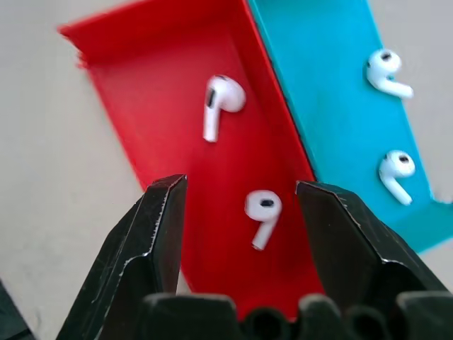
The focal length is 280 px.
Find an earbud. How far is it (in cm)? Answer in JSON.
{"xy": [384, 63], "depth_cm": 13.8}
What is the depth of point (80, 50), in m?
0.12
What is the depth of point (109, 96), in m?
0.13
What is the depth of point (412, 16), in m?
0.14
